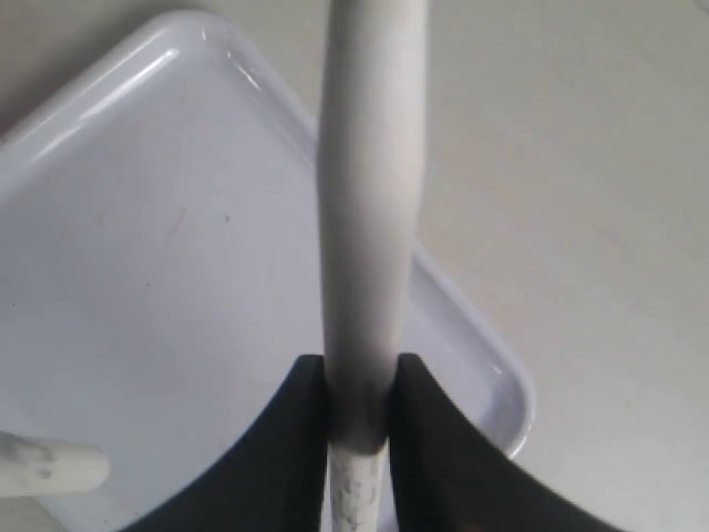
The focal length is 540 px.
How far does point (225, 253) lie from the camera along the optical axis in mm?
258

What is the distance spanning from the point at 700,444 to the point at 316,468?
0.313 m

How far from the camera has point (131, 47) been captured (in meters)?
0.250

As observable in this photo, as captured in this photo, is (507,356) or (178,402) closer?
(178,402)

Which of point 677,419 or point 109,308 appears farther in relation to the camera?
point 677,419

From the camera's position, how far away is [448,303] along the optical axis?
284 millimetres

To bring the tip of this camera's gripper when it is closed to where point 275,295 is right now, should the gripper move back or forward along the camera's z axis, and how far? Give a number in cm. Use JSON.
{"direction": "forward", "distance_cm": 14.3}

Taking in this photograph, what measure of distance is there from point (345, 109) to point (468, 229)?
20.2cm

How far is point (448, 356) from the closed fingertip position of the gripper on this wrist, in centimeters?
17.0

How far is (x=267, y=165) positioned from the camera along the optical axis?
26.3cm

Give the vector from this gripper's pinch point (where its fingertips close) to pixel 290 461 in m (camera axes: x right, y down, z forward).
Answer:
(-0.010, -0.003, -0.044)

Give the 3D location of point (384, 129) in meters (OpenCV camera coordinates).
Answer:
(0.005, -0.019, 0.094)

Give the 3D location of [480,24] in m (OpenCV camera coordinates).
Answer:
(0.066, -0.113, 0.287)

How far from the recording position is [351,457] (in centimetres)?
11.5

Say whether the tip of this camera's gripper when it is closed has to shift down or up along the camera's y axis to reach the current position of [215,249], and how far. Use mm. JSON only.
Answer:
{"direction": "up", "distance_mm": 29}

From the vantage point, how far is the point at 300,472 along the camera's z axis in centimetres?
7.5

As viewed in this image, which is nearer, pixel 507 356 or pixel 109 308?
pixel 109 308

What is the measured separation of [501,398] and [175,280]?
0.176 meters

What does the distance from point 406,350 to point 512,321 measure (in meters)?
0.062

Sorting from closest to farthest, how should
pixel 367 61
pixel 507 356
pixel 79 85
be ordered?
pixel 367 61, pixel 79 85, pixel 507 356

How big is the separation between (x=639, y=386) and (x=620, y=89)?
6.51 inches

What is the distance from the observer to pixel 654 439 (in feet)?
1.012

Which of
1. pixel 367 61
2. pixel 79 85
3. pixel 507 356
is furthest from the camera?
pixel 507 356

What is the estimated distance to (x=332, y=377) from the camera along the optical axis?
108mm

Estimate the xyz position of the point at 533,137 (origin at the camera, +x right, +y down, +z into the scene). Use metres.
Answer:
(0.096, -0.055, 0.294)

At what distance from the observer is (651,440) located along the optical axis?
308 millimetres

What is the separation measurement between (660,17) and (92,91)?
30.1 cm
